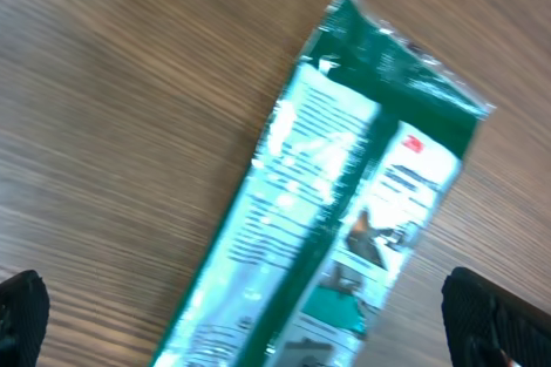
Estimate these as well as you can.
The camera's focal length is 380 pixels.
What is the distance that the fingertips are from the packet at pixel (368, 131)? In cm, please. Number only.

15.0

